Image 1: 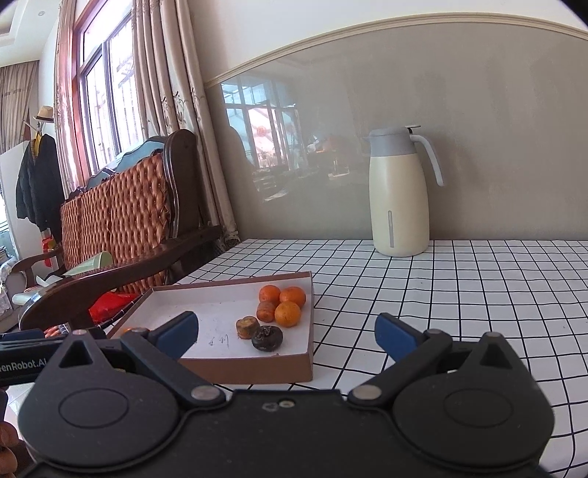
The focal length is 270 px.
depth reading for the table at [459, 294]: 388 mm.
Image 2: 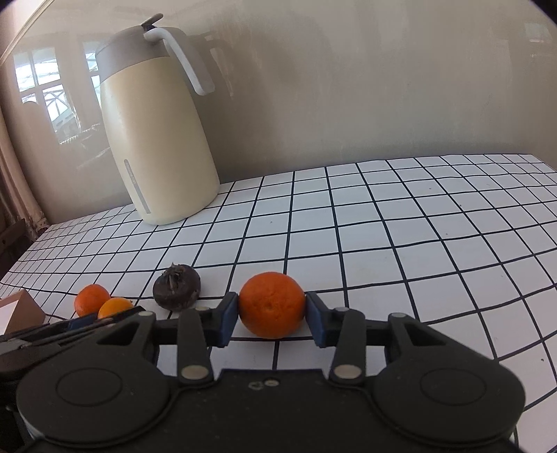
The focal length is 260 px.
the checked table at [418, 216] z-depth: 233 mm.
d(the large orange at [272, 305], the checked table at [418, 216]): 189 mm.
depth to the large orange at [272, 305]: 129 mm.
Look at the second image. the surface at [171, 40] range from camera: 216 mm.
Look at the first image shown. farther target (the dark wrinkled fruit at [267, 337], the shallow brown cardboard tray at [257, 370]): The dark wrinkled fruit.
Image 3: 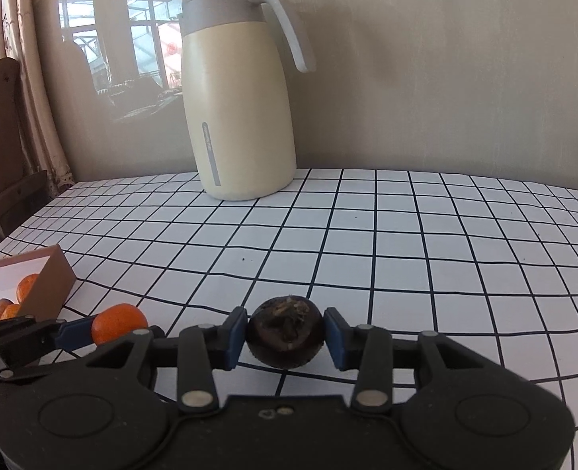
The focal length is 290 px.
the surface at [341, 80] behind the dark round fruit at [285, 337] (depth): 260 mm.
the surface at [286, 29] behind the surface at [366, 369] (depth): 192 mm.
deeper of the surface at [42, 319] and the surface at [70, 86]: The surface at [70, 86].
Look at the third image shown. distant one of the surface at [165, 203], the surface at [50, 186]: The surface at [50, 186].
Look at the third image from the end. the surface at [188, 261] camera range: 807 mm.
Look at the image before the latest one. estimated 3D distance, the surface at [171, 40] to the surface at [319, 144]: 265 mm.
